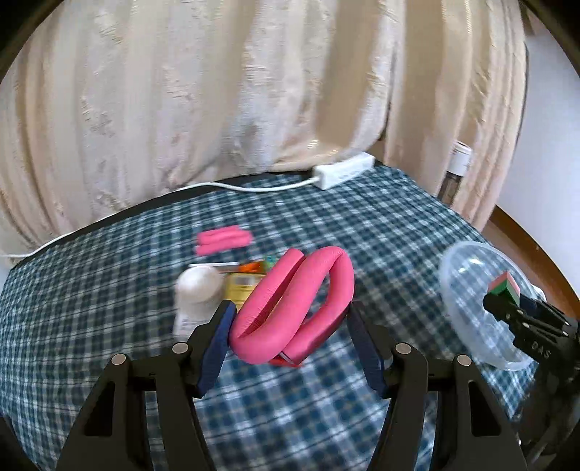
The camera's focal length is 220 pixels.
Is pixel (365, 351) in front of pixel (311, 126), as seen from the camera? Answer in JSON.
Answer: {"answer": true}
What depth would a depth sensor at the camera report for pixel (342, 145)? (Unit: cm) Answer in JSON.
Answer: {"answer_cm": 40.4}
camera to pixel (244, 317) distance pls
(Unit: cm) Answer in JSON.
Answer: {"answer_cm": 10.1}
